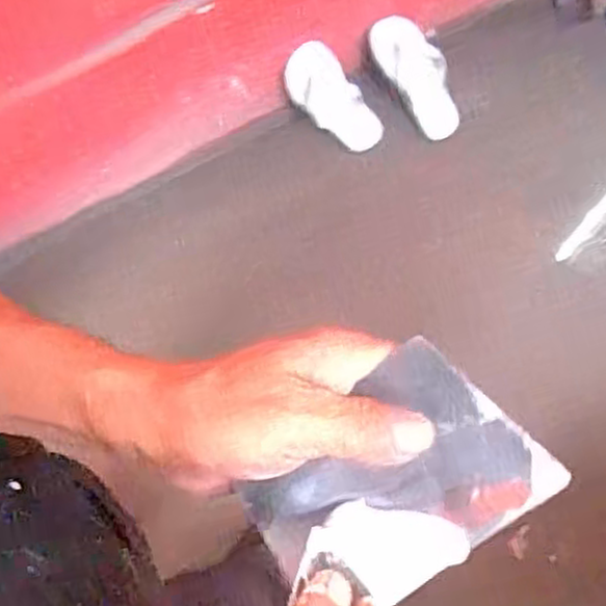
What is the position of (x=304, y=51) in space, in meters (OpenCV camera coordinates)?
(0.001, -0.432, 1.390)

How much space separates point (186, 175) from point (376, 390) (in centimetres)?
135.7

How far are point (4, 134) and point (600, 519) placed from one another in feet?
3.889

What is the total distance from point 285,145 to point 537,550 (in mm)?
906

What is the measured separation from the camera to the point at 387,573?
1.113ft

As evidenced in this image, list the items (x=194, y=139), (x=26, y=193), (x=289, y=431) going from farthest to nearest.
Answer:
(x=194, y=139) → (x=26, y=193) → (x=289, y=431)

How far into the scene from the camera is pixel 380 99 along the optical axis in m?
1.575

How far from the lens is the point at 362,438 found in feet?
1.024

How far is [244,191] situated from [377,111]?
318 millimetres

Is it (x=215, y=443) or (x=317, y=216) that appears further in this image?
(x=317, y=216)

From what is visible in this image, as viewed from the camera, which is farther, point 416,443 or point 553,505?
point 553,505

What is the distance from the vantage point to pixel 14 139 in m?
1.290

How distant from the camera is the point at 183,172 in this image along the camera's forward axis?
162.4 cm

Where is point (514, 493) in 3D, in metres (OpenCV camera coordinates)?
(0.088, 0.080, 0.332)

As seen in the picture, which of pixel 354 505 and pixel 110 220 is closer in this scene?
pixel 354 505

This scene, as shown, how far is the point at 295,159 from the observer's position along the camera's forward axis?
1.640 m

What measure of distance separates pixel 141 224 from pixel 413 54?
2.099ft

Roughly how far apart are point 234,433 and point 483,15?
5.114 feet

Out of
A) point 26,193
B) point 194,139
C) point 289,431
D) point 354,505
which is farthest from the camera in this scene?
point 194,139

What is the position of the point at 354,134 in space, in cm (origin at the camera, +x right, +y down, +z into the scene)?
(10.0, -32.5, 156.0)

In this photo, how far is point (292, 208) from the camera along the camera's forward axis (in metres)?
1.710

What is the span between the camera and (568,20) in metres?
1.714

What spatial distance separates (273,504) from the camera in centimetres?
33.9
